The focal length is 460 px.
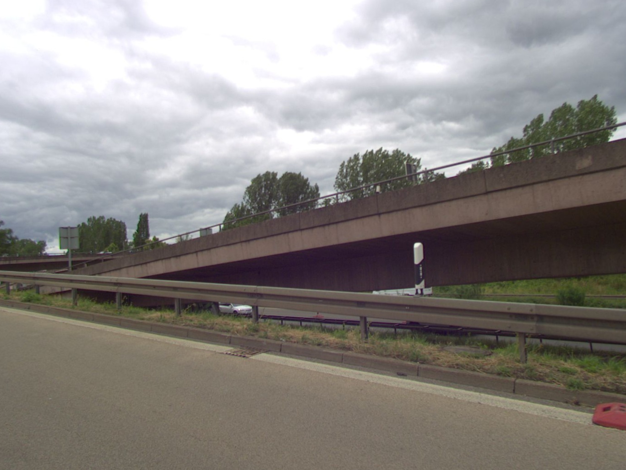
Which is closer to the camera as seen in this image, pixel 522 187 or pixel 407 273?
pixel 522 187

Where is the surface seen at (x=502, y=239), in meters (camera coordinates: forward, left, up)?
(14.75, -6.01, -0.13)

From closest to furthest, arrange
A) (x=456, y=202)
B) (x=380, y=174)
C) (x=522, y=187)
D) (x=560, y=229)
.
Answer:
(x=522, y=187), (x=456, y=202), (x=560, y=229), (x=380, y=174)

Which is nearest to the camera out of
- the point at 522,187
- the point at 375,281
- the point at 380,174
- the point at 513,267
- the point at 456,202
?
the point at 522,187

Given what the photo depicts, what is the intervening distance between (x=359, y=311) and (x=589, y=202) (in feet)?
104

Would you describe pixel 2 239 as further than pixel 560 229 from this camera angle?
Yes

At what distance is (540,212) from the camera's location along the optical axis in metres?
10.4

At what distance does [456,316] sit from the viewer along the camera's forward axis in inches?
1341

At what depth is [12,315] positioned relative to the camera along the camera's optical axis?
10.6m

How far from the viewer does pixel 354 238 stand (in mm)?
13507

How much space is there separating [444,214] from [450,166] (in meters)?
1.21

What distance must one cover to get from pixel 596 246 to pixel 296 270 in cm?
1151

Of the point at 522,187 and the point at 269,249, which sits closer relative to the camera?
the point at 522,187

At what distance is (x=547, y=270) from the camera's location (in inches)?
549

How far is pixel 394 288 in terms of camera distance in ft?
56.4

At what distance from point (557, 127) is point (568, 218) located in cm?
5973

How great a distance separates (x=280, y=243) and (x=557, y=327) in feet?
66.7

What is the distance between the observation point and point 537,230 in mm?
13500

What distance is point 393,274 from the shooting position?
1721cm

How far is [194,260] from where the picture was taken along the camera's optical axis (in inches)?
744

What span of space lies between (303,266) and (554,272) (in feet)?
31.9

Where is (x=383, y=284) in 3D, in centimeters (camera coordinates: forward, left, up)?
(1754, -266, -182)

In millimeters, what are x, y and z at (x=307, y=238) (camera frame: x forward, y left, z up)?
(14670, 190, -94)
